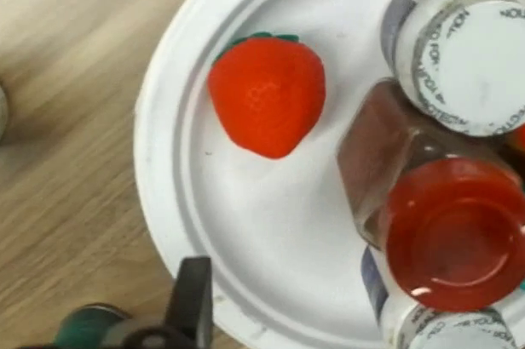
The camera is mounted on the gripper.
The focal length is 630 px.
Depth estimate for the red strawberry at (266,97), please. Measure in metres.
0.227 metres
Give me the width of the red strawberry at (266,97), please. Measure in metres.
0.045 metres
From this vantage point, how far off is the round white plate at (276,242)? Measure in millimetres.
294 millimetres
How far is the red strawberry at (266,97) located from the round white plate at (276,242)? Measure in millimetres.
89 millimetres
